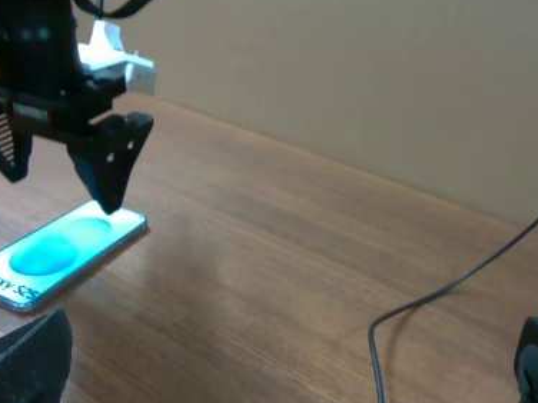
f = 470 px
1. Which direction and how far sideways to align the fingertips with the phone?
left by 20.6 centimeters
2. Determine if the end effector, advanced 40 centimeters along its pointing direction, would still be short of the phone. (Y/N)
N
